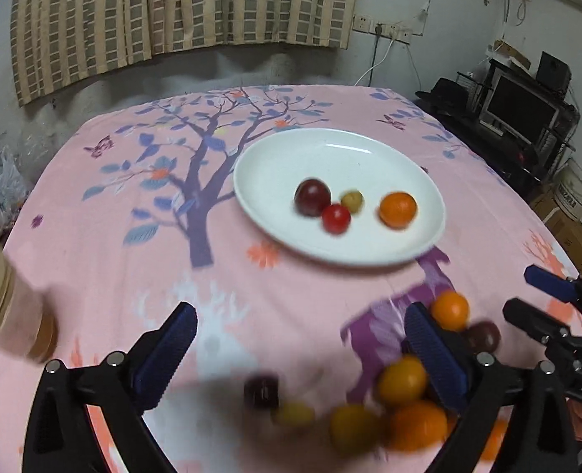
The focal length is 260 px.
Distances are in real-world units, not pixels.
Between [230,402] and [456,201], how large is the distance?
381 mm

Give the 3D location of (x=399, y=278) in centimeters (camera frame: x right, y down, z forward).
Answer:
(10.7, 4.1, 23.7)

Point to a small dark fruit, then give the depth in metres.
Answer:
[261,391], 0.146 metres

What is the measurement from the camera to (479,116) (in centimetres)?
114.4

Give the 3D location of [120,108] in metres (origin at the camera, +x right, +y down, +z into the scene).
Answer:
(-0.728, -0.537, 0.807)

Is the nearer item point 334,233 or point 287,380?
point 287,380

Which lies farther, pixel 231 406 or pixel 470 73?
pixel 470 73

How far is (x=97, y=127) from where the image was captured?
41.7cm

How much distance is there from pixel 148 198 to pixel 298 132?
0.23 metres

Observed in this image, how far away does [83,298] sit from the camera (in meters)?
0.19

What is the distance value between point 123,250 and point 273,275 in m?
0.16

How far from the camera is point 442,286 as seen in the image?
0.763ft

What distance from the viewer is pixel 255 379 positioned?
0.15m

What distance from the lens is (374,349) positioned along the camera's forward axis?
0.623 ft

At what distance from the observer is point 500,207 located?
32.8 cm

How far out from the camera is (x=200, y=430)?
0.14 meters

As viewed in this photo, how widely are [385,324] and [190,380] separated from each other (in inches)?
6.60

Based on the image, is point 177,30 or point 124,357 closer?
point 124,357
